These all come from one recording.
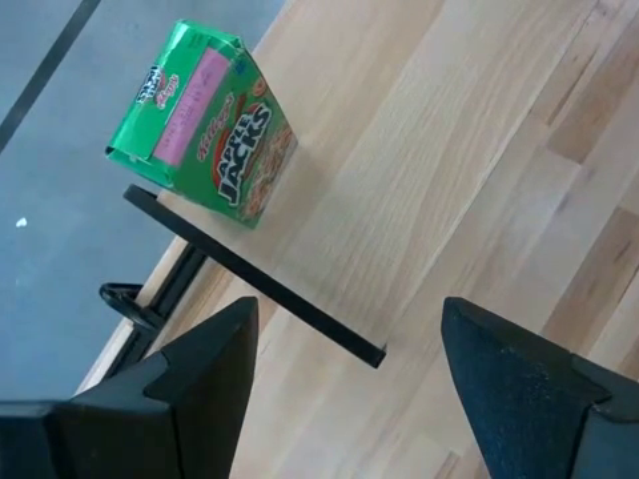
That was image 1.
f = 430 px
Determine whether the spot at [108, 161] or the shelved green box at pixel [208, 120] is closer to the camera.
The shelved green box at pixel [208, 120]

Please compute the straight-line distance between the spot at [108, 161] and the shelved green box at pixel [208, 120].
1.501 metres

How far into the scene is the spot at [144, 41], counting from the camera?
1.558 metres

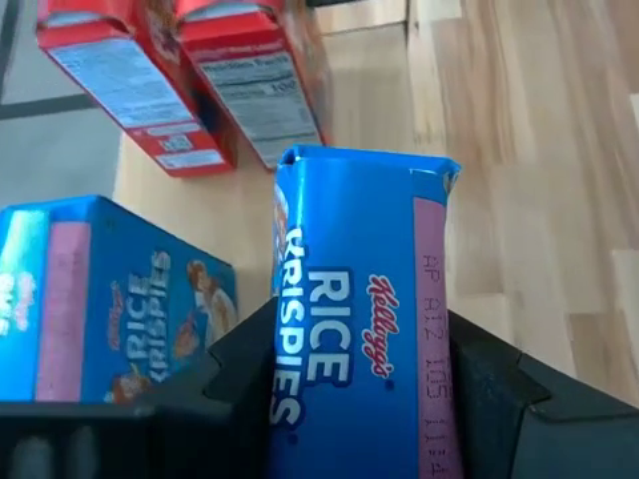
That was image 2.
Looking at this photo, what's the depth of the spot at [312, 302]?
0.075 metres

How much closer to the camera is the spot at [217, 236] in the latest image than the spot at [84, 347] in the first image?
1.171 metres

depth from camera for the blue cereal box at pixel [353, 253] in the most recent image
0.078 metres

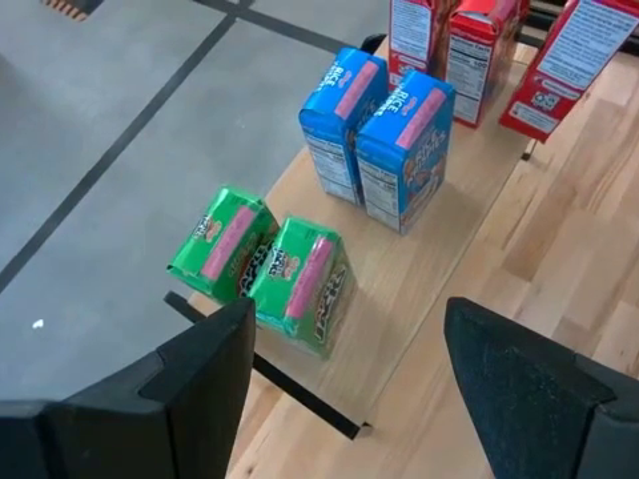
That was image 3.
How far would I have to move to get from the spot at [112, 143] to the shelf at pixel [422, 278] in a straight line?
1.883 metres

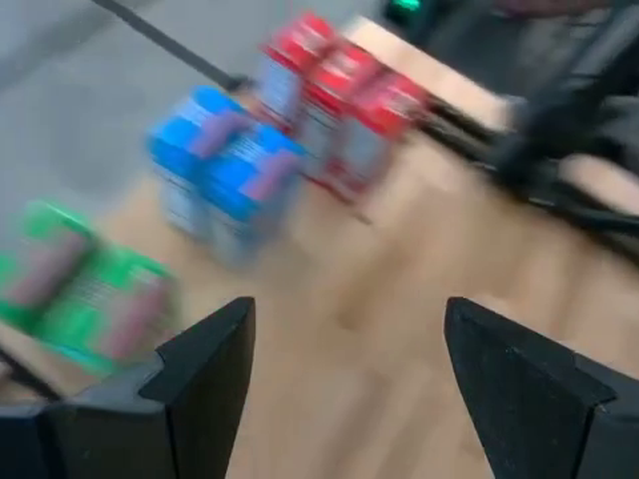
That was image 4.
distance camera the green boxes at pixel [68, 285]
0.268 metres

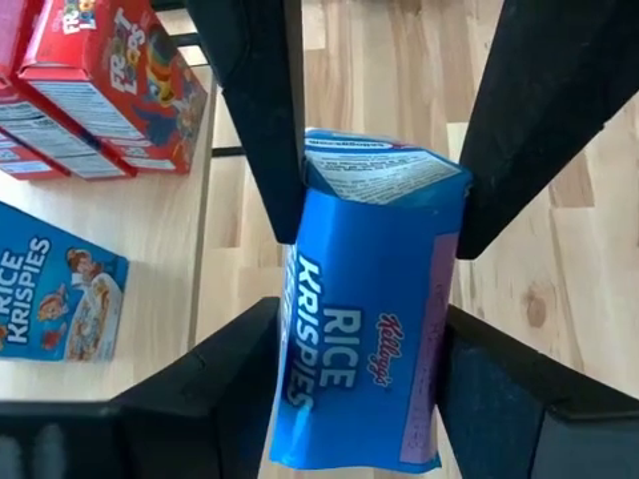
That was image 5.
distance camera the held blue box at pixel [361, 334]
0.080 metres

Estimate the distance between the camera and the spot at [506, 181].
0.075 metres

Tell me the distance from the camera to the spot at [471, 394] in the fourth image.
0.092 metres

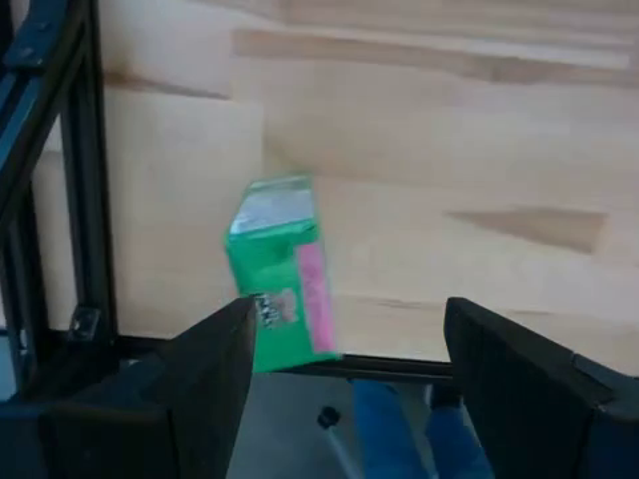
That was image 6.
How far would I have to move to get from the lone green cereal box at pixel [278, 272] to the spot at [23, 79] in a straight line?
0.168 metres

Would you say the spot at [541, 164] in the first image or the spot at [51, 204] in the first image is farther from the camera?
The spot at [51, 204] in the first image

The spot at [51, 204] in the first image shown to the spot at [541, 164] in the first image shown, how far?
1.622 metres

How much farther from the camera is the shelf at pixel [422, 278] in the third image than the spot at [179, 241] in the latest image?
0.063 metres

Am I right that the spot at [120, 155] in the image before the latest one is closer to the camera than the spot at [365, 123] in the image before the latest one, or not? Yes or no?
Yes

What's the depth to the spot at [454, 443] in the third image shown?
0.457 metres

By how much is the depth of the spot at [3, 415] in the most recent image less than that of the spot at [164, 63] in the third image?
2.010 metres

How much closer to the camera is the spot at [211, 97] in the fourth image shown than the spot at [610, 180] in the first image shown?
0.072 metres

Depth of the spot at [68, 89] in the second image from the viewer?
1.669 metres

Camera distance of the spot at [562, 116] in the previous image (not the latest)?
0.065 metres

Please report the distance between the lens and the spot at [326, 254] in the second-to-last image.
0.077 metres

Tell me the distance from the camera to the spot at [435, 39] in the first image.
0.304 metres

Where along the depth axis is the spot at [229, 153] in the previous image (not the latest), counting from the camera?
0.498 metres

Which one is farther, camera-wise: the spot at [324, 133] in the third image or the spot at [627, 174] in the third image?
The spot at [627, 174] in the third image

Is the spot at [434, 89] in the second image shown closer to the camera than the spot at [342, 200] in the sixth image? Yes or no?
No

